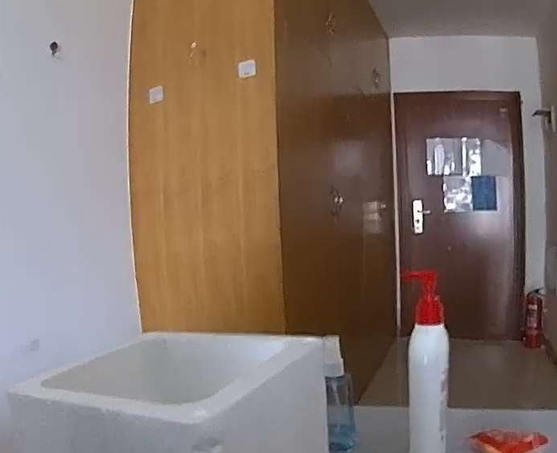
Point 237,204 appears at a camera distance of 5.3 feet.
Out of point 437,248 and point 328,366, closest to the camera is point 328,366.
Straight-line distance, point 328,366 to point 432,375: 0.4 feet.
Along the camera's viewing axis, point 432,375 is 1.4 feet out.
